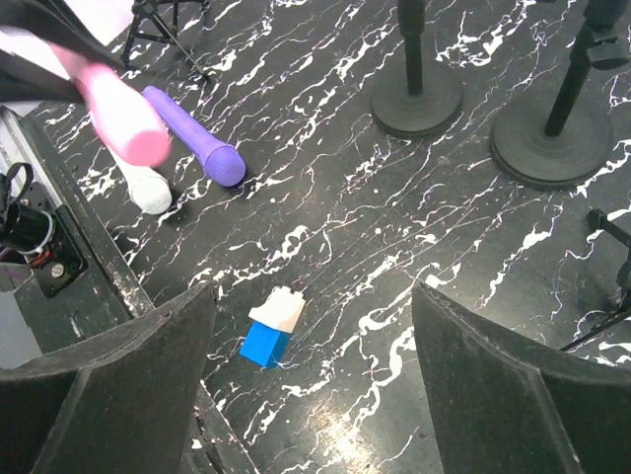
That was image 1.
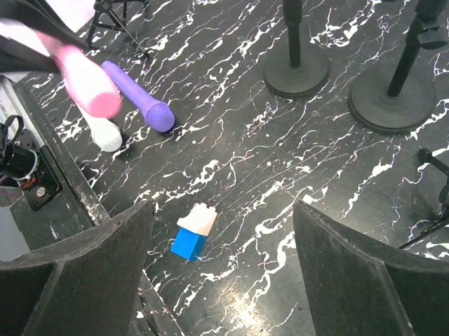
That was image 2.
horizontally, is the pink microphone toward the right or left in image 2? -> left
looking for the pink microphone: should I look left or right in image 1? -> left
